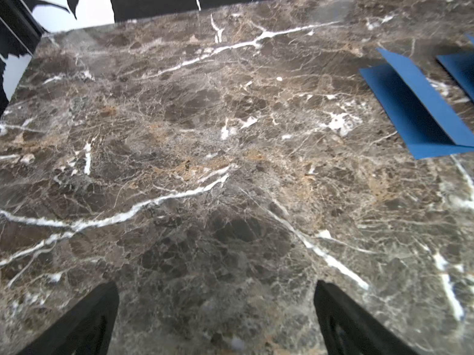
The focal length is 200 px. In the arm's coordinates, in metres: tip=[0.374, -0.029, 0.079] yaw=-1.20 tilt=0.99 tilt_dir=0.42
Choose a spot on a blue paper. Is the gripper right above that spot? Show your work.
Blue paper: pixel (434, 132)
Going straight down, the gripper lands at: (224, 295)
Gap right in the image ≈ 0.199 m
Gap up in the image ≈ 0.123 m
Image right, in the arm's axes = (cos(yaw), sin(yaw)) = (cos(-1.20), sin(-1.20)) = (0.362, -0.932)
Image up, in the arm's axes = (-sin(yaw), cos(yaw)) = (0.932, 0.362)
Move = gap right × image right + gap up × image up = 0.199 × (0.362, -0.932) + 0.123 × (0.932, 0.362) = (0.187, -0.141) m
New position = tip + move = (0.374, -0.029) + (0.187, -0.141) = (0.561, -0.170) m
Length of the move = √(0.187² + (-0.141)²) = 0.234 m
Lined up (within 0.02 m)? 0.234 ≥ 0.02, so no
